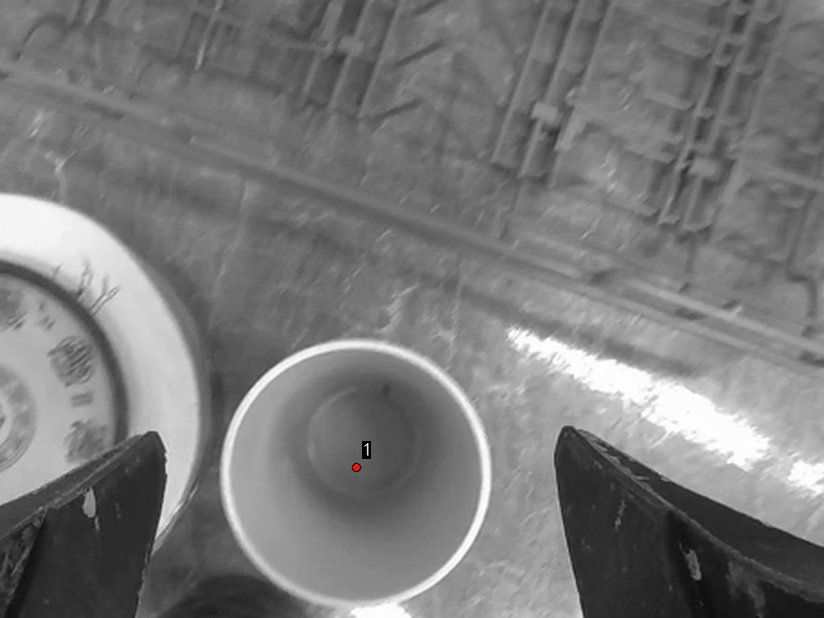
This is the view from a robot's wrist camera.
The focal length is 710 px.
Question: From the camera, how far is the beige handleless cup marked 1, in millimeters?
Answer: 356 mm from the camera.

